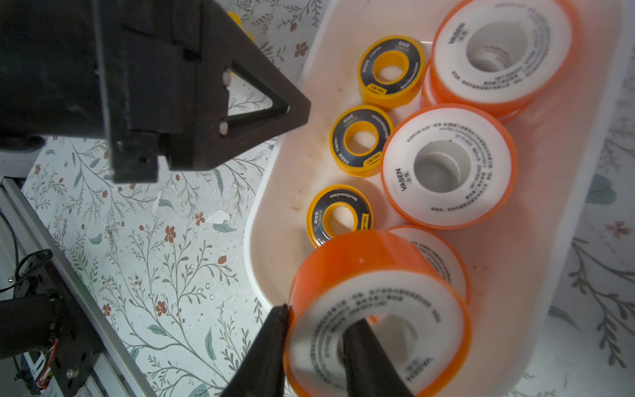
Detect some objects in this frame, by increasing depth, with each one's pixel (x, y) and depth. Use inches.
1. white plastic bin: [514, 258]; 5.0 in
2. small yellow tape roll: [406, 53]; 7.3 in
3. small yellow tape roll: [319, 213]; 7.3 in
4. small yellow tape roll: [371, 119]; 7.4 in

